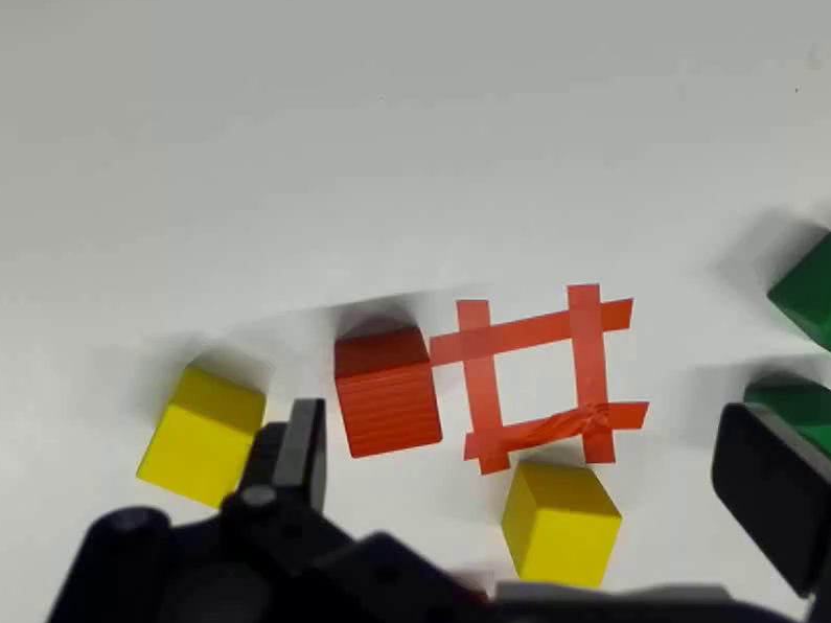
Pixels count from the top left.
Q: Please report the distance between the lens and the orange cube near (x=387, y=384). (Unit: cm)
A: About 36.0 centimetres.
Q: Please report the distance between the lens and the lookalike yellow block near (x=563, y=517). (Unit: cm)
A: About 39.7 centimetres.
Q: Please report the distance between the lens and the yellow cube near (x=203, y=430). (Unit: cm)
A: About 36.6 centimetres.
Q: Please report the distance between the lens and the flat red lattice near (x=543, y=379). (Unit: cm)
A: About 42.3 centimetres.
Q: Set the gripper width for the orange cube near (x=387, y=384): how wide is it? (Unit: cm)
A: About 4.8 centimetres.
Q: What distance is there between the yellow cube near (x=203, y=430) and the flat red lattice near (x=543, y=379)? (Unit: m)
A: About 0.197 metres.
